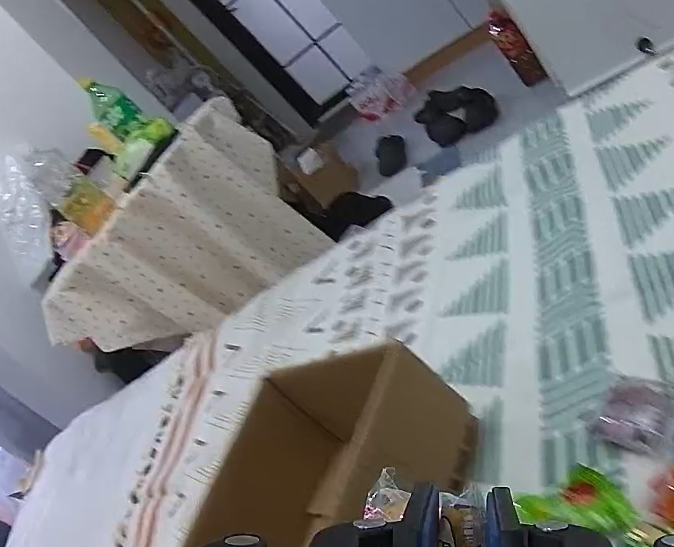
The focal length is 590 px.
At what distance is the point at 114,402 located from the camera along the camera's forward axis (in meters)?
1.119

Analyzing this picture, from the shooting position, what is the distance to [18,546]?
1091 millimetres

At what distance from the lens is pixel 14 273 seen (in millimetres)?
1733

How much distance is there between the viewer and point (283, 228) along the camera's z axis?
1.107 metres

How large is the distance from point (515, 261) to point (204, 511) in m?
0.321

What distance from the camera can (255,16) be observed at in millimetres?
3150

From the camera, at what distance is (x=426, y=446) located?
1.076 feet

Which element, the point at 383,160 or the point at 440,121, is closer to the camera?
the point at 440,121

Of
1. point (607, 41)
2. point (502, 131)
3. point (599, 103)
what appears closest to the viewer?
point (599, 103)

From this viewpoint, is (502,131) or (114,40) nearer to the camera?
(502,131)

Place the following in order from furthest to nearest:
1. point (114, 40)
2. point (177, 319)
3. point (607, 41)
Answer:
1. point (114, 40)
2. point (607, 41)
3. point (177, 319)

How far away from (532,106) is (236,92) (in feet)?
6.712

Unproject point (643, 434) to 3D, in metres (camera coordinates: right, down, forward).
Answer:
(0.154, 0.080, 0.262)

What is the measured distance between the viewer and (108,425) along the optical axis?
1054mm

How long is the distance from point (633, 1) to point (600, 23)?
0.358ft

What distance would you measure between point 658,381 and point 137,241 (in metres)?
0.885

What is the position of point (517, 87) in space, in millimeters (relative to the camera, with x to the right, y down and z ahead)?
(588, -652, 1889)

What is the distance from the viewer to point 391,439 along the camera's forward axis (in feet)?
1.028

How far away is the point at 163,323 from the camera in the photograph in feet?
3.568

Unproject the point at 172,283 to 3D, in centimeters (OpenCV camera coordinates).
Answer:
(-29.3, 1.1, 101.8)

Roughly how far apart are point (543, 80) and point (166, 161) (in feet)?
4.303

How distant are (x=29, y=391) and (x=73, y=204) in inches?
40.86

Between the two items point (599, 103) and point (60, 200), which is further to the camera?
point (60, 200)
